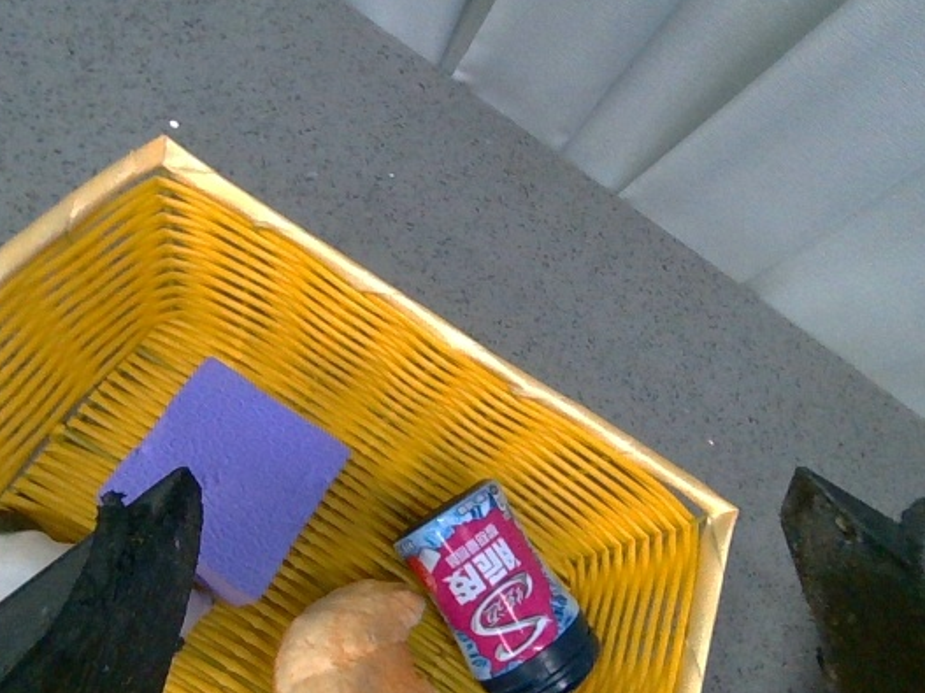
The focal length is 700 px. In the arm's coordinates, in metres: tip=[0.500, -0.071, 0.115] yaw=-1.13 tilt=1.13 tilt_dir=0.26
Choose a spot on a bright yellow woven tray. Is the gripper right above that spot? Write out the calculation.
Bright yellow woven tray: at (11, 399)
Spot straight below the gripper: (240, 683)
Error right in the image ≈ -0.099 m
Error up in the image ≈ 0.081 m
Image right, in the arm's axes = (cos(yaw), sin(yaw)) = (cos(-1.13), sin(-1.13)) = (0.427, -0.904)
Image up, in the arm's axes = (-sin(yaw), cos(yaw)) = (0.904, 0.427)
Move = error right × image right + error up × image up = -0.099 × (0.427, -0.904) + 0.081 × (0.904, 0.427) = (0.031, 0.124) m
Goal = tip + move = (0.500, -0.071) + (0.031, 0.124) = (0.531, 0.053) m
Length of the move = √(0.031² + 0.124²) = 0.128 m
Lined up (within 0.02 m)? 0.128 ≥ 0.02, so no
